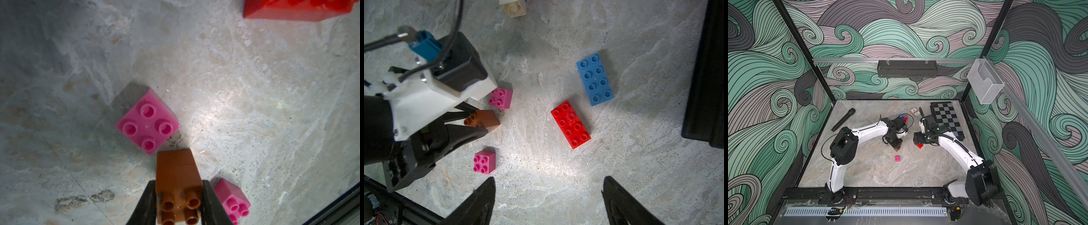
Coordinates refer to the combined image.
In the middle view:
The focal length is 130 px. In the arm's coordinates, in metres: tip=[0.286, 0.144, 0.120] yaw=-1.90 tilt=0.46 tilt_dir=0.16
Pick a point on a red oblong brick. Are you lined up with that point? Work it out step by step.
Red oblong brick: at (570, 124)
Where the gripper would land: (564, 140)
Gap right in the picture ~ 0.011 m
Gap up in the picture ~ 0.026 m
Picture right, in the arm's axes = (cos(yaw), sin(yaw)) = (cos(-1.90), sin(-1.90)) = (-0.323, -0.946)
Picture up, in the arm's axes = (-sin(yaw), cos(yaw)) = (0.946, -0.323)
Move = gap right * picture right + gap up * picture up = 0.011 * (-0.323, -0.946) + 0.026 * (0.946, -0.323) = (0.021, -0.019) m
Goal = tip + move = (0.286, 0.144) + (0.021, -0.019) = (0.307, 0.125) m
Length of the move = sqrt(0.021**2 + (-0.019)**2) = 0.028 m
Lined up (within 0.02 m)? 0.028 >= 0.02, so no
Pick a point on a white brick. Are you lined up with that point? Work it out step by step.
White brick: at (514, 7)
Where the gripper would land: (564, 140)
Gap right in the picture ~ -0.078 m
Gap up in the picture ~ 0.193 m
Picture right, in the arm's axes = (cos(yaw), sin(yaw)) = (cos(-1.90), sin(-1.90)) = (-0.323, -0.946)
Picture up, in the arm's axes = (-sin(yaw), cos(yaw)) = (0.946, -0.323)
Move = gap right * picture right + gap up * picture up = -0.078 * (-0.323, -0.946) + 0.193 * (0.946, -0.323) = (0.208, 0.011) m
Goal = tip + move = (0.286, 0.144) + (0.208, 0.011) = (0.494, 0.155) m
Length of the move = sqrt(0.208**2 + 0.011**2) = 0.208 m
Lined up (within 0.02 m)? 0.208 >= 0.02, so no
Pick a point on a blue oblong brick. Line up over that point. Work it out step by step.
Blue oblong brick: at (594, 80)
Where the gripper would land: (564, 140)
Gap right in the picture ~ 0.043 m
Gap up in the picture ~ 0.085 m
Picture right, in the arm's axes = (cos(yaw), sin(yaw)) = (cos(-1.90), sin(-1.90)) = (-0.323, -0.946)
Picture up, in the arm's axes = (-sin(yaw), cos(yaw)) = (0.946, -0.323)
Move = gap right * picture right + gap up * picture up = 0.043 * (-0.323, -0.946) + 0.085 * (0.946, -0.323) = (0.067, -0.068) m
Goal = tip + move = (0.286, 0.144) + (0.067, -0.068) = (0.353, 0.076) m
Length of the move = sqrt(0.067**2 + (-0.068)**2) = 0.095 m
Lined up before the move (within 0.02 m)? 0.095 >= 0.02, so no
